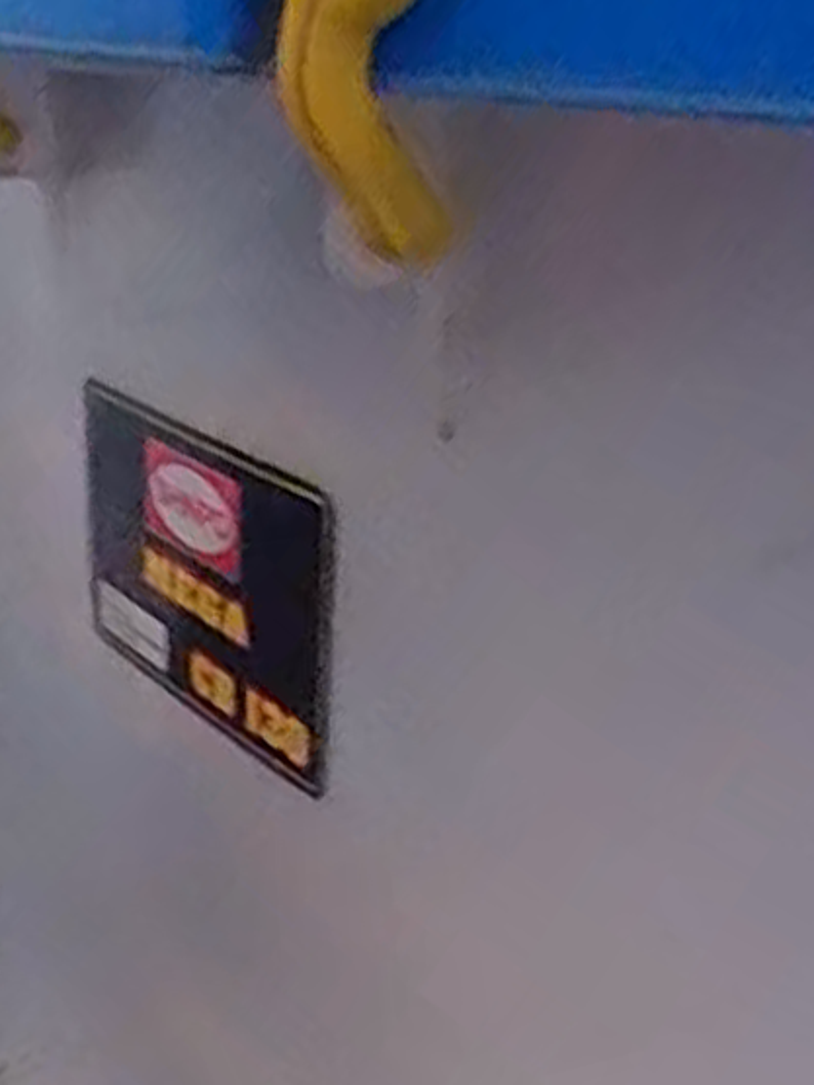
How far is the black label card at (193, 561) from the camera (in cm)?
31.0
